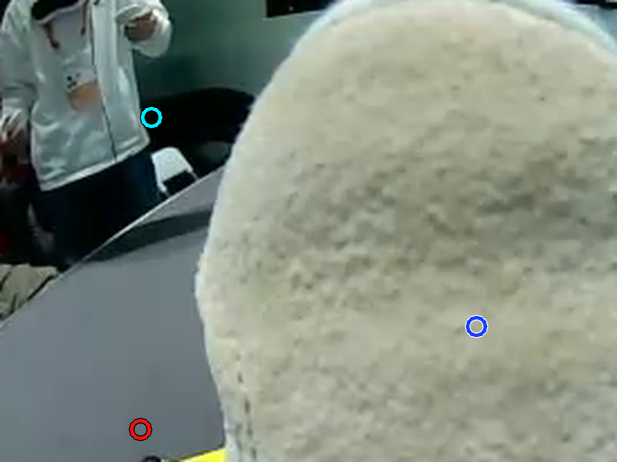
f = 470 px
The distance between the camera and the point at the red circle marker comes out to 0.2 meters.
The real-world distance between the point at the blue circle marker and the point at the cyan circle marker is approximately 2.9 meters.
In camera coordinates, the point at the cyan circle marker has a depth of 2.7 meters.
